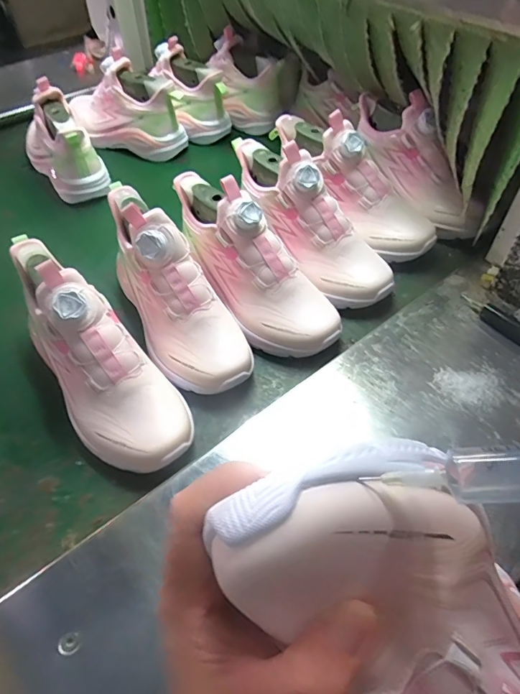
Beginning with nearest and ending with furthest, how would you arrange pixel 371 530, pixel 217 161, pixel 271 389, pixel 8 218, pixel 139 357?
pixel 371 530 → pixel 139 357 → pixel 271 389 → pixel 8 218 → pixel 217 161

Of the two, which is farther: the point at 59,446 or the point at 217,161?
the point at 217,161

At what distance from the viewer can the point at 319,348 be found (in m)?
0.48

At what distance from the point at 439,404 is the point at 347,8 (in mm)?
475

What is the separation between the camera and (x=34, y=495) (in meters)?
0.41

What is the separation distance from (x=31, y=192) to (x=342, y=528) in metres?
0.77

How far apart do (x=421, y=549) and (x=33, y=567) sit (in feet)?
1.13

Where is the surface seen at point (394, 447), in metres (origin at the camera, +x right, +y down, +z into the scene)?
(0.050, 0.037, 0.164)

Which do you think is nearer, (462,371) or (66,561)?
(66,561)

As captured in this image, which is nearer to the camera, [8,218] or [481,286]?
[481,286]

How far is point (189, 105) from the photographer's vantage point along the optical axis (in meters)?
0.74

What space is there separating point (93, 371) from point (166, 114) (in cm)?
49.4

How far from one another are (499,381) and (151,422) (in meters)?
0.34

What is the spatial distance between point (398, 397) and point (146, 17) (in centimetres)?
84.6

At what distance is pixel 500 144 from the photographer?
1.579ft

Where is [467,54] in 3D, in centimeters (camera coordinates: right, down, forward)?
(20.9, -29.4, 44.7)

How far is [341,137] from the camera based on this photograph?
541 mm

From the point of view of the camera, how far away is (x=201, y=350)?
18.01 inches

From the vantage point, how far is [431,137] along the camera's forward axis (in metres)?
0.57

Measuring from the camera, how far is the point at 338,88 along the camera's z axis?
70.3cm

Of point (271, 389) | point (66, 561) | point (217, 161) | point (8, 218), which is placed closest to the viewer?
point (66, 561)

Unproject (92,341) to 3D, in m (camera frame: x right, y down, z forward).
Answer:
(-0.152, -0.005, 0.403)

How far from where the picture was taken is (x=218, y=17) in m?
0.74
